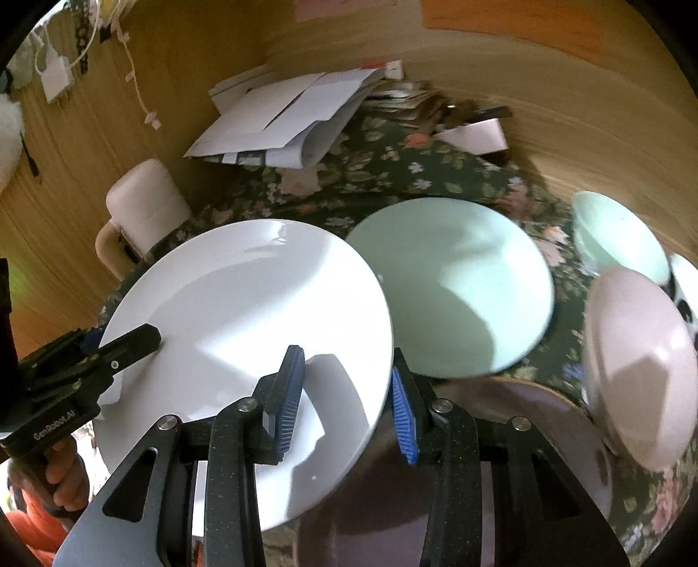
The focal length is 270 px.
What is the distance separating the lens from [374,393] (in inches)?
4.06

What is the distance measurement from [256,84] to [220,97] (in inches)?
2.62

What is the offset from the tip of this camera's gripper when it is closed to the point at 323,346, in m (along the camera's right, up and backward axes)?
(-0.010, 0.008, -0.005)

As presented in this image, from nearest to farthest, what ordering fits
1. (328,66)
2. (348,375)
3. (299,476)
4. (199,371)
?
(299,476)
(348,375)
(199,371)
(328,66)

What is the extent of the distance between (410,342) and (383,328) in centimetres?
7.9

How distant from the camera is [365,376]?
0.367 feet

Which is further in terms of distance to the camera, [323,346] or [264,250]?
[264,250]

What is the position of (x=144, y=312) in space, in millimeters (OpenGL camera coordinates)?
(-149, -17, -164)

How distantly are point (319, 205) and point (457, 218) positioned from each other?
0.155m

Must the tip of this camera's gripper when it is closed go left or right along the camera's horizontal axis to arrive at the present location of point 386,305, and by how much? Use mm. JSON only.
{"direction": "right", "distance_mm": 19}

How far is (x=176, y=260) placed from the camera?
17.9 centimetres

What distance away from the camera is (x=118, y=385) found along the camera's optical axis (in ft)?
0.426

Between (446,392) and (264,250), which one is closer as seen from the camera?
(446,392)

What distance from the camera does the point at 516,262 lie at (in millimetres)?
201

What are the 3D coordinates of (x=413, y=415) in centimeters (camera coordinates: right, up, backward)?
(2.2, -3.9, -7.5)

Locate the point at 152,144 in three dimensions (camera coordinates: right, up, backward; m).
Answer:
(-0.229, 0.177, -0.233)

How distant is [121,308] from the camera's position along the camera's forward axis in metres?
0.151

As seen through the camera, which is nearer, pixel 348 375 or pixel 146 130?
pixel 348 375

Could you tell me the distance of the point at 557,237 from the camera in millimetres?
223

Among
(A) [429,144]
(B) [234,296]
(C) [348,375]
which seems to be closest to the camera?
(C) [348,375]

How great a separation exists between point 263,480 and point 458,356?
141 mm

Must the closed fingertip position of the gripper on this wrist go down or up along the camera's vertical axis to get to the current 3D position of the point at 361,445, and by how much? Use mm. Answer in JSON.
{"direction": "down", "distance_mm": 22}

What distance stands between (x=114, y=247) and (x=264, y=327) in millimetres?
226

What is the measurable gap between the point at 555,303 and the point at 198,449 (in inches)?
9.97

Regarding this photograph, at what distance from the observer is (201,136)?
27.1 centimetres

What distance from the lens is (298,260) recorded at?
0.164 m

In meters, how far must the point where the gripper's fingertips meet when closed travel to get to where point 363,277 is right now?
0.045
